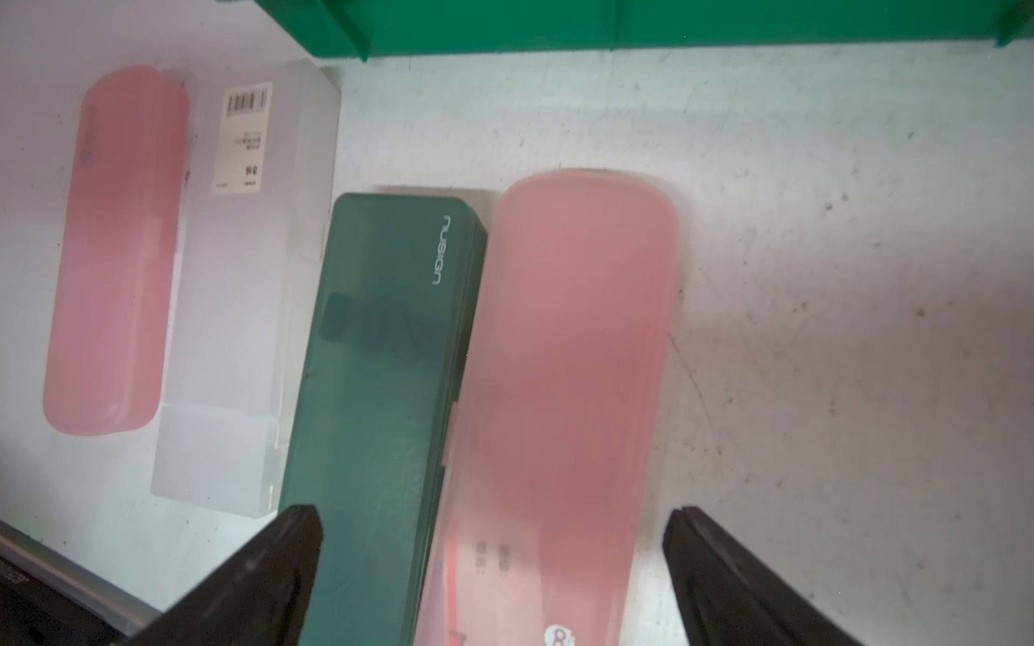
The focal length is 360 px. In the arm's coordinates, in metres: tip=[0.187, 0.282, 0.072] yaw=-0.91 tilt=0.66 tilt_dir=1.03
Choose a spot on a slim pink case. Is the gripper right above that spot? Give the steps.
Slim pink case: pixel (102, 386)
Spot straight below the gripper: (540, 480)
Offset right in the image ≈ -0.255 m
Offset up in the image ≈ 0.030 m
Image right, in the arm's axes = (cos(yaw), sin(yaw)) = (cos(-0.91), sin(-0.91)) = (0.614, -0.790)
Image up, in the arm's axes = (-sin(yaw), cos(yaw)) = (0.790, 0.614)
Move = offset right × image right + offset up × image up = -0.255 × (0.614, -0.790) + 0.030 × (0.790, 0.614) = (-0.133, 0.220) m
Goal = tip + move = (0.187, 0.282) + (-0.133, 0.220) = (0.054, 0.502) m
Distance to move = √((-0.133)² + 0.220²) = 0.257 m
Lined up (within 0.02 m)? 0.257 ≥ 0.02, so no
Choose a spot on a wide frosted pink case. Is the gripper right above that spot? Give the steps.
Wide frosted pink case: pixel (554, 411)
Spot straight below the gripper: (540, 480)
Offset right in the image ≈ 0.006 m
Offset up in the image ≈ 0.026 m
Image right, in the arm's axes = (cos(yaw), sin(yaw)) = (cos(-0.91), sin(-0.91)) = (0.614, -0.790)
Image up, in the arm's axes = (-sin(yaw), cos(yaw)) = (0.790, 0.614)
Move = offset right × image right + offset up × image up = 0.006 × (0.614, -0.790) + 0.026 × (0.790, 0.614) = (0.024, 0.011) m
Goal = tip + move = (0.187, 0.282) + (0.024, 0.011) = (0.211, 0.293) m
Distance to move = √(0.024² + 0.011²) = 0.026 m
Lined up (within 0.02 m)? 0.026 ≥ 0.02, so no
